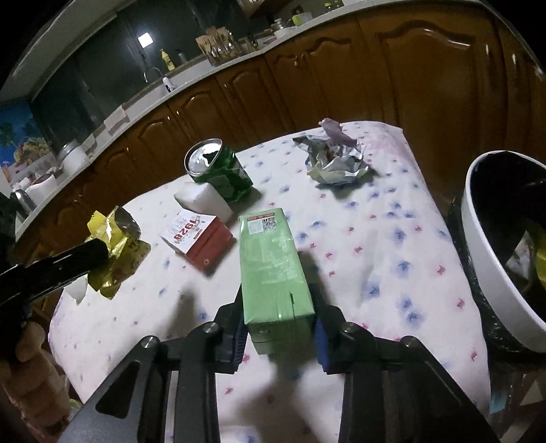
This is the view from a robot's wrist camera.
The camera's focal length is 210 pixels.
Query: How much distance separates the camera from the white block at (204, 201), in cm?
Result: approx. 21.1 cm
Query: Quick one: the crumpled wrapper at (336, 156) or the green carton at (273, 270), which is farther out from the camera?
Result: the crumpled wrapper
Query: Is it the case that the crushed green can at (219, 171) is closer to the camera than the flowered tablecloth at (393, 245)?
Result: no
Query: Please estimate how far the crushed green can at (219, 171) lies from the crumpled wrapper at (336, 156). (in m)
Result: approx. 0.122 m
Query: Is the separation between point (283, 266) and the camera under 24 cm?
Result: yes
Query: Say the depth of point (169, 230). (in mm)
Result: approx. 224 mm
